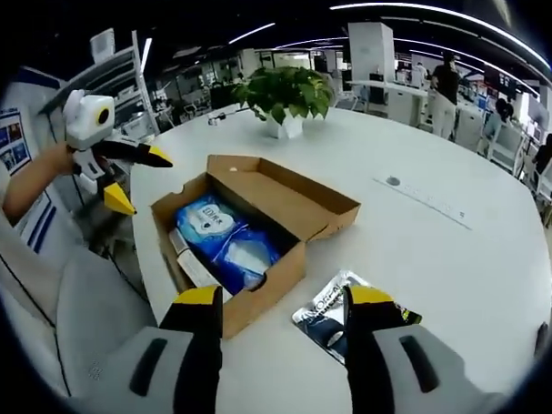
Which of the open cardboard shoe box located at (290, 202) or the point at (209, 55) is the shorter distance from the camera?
The open cardboard shoe box located at (290, 202), I think.
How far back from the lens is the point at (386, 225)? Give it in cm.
33.2 centimeters or so.
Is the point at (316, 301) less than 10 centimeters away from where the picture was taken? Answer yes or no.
No.
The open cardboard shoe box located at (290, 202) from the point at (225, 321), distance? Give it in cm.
About 23.8 centimeters.
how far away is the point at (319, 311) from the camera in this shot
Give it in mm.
Depth: 236 millimeters.
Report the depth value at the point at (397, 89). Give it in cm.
That's 205.0 centimeters.
